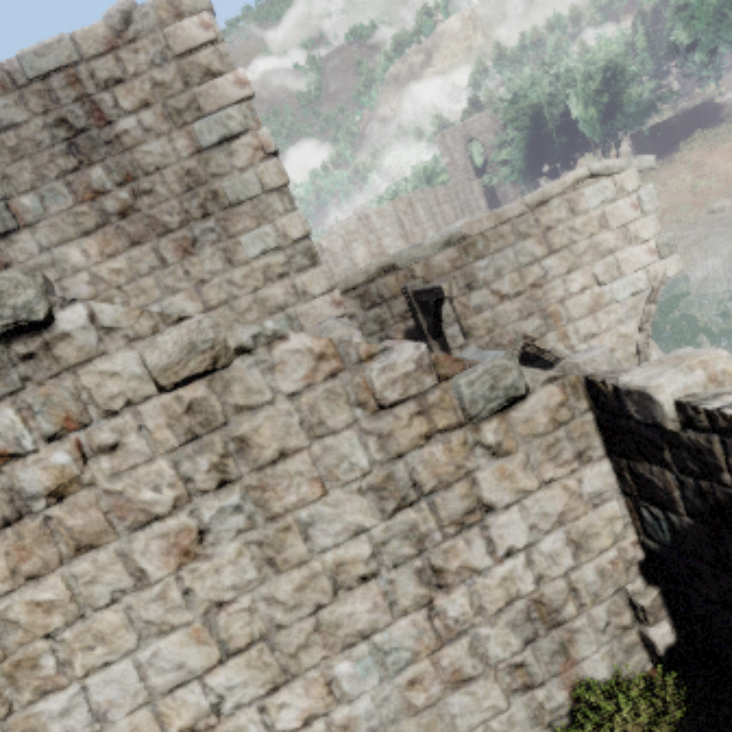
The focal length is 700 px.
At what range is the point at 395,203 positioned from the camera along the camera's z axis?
38325mm

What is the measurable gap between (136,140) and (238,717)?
26.1 ft

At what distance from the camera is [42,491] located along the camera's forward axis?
563 cm

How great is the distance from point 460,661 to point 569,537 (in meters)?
1.66

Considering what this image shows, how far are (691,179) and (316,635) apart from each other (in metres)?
42.6

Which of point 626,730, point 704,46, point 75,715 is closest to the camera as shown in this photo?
point 75,715

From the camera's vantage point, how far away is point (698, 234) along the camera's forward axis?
3686 centimetres

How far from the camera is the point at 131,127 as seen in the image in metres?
10.3

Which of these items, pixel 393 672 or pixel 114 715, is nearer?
pixel 114 715

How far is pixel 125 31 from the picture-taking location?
401 inches

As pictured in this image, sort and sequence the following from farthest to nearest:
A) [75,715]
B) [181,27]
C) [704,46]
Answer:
[704,46] → [181,27] → [75,715]

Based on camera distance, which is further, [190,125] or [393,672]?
[190,125]

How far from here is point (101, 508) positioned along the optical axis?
574cm

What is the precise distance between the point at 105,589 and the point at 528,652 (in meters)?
4.13

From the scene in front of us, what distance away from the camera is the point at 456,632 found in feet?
21.7

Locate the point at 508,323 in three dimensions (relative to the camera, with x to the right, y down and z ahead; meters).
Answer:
(2.53, -0.71, 12.42)

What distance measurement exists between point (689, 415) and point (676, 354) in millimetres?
873

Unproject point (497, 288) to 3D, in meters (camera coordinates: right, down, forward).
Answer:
(2.32, -1.31, 12.33)

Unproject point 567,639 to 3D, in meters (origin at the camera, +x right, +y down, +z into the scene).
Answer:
(2.09, 2.84, 6.96)

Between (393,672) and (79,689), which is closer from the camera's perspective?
(79,689)

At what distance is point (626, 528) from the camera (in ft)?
23.5

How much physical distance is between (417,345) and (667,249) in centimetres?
808

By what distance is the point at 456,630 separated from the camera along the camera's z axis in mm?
6617
